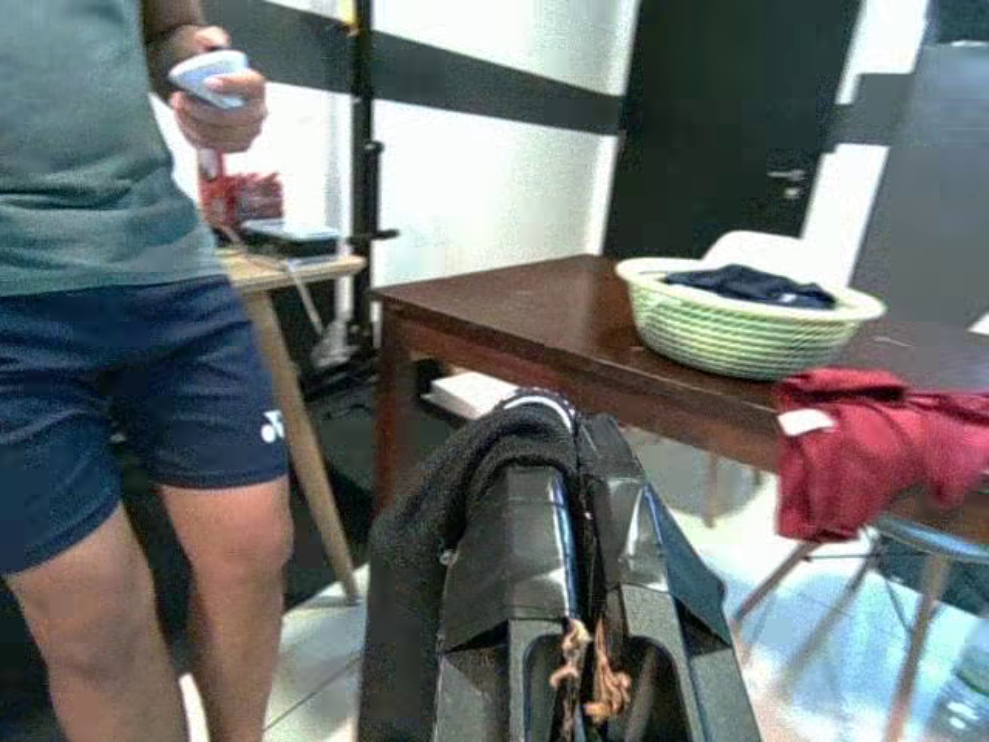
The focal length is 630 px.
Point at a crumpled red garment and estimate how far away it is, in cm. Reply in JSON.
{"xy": [867, 449], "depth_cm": 51.5}
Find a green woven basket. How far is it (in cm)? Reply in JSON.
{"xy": [744, 334], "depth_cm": 60.5}
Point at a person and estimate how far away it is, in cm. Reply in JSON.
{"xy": [108, 308], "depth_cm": 54.3}
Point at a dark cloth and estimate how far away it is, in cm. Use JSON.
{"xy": [413, 588], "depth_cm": 9.8}
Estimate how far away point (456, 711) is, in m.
0.063
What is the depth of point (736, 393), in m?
0.606
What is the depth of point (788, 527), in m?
0.566
